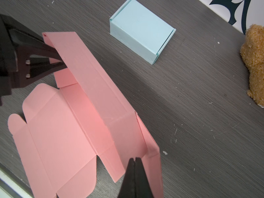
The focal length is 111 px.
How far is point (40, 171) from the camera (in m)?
0.211
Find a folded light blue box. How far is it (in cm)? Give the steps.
Location: (141, 31)
Edges: (115, 12), (164, 47)
Span in the image = sqrt((164 - 115)**2 + (47 - 12)**2) = 60 px
Physical span ~ 15.5 cm
Depth = focal length * physical span / span in the image = 111 * 15.5 / 60 = 28.7 cm
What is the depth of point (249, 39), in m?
0.311
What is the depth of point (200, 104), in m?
0.314
